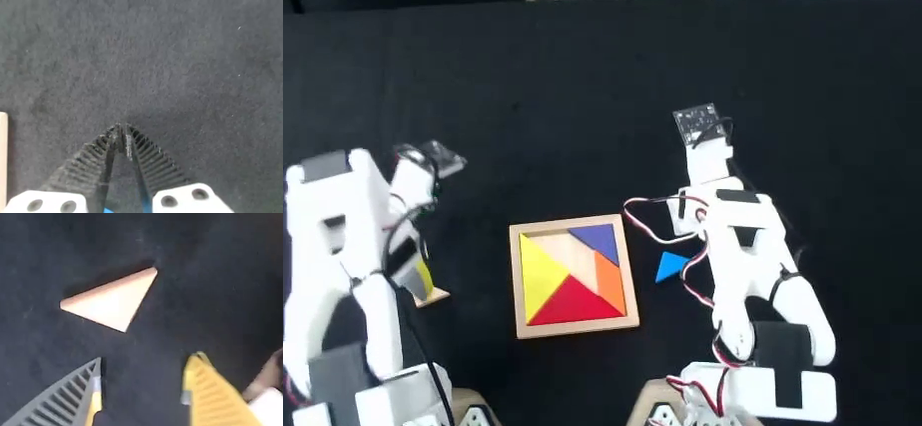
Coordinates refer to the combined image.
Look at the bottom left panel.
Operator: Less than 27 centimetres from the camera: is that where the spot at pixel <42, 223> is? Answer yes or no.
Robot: yes
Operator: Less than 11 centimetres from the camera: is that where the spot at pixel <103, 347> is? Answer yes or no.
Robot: no
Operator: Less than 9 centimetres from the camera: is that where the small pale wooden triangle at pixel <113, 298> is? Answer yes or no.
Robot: no
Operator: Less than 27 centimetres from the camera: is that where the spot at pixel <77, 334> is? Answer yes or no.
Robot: yes
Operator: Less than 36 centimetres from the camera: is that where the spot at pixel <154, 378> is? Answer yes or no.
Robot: yes
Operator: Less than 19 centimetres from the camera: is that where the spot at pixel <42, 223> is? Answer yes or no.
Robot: yes
